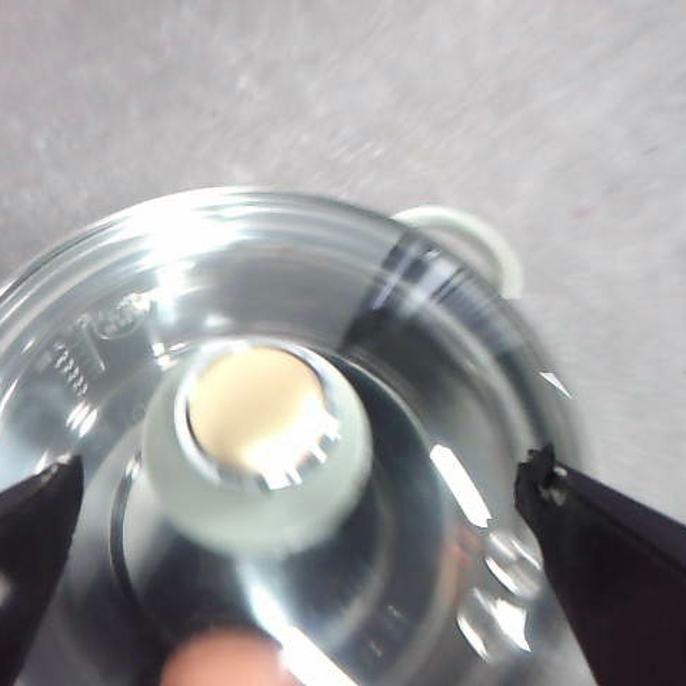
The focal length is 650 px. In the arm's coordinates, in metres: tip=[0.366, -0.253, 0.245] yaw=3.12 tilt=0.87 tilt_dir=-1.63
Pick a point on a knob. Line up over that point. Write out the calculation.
Knob: at (256, 450)
Where the gripper would land: (294, 552)
Offset right in the image ≈ -0.010 m
Offset up in the image ≈ 0.023 m
Image right, in the arm's axes = (cos(yaw), sin(yaw)) = (cos(3.12), sin(3.12)) = (-1.000, 0.022)
Image up, in the arm's axes = (-sin(yaw), cos(yaw)) = (-0.022, -1.000)
Move = offset right × image right + offset up × image up = -0.010 × (-1.000, 0.022) + 0.023 × (-0.022, -1.000) = (0.009, -0.023) m
Goal = tip + move = (0.366, -0.253) + (0.009, -0.023) = (0.375, -0.276) m
Length of the move = √(0.009² + (-0.023)²) = 0.025 m
Lined up before moving (within 0.02 m)? 0.025 ≥ 0.02, so no
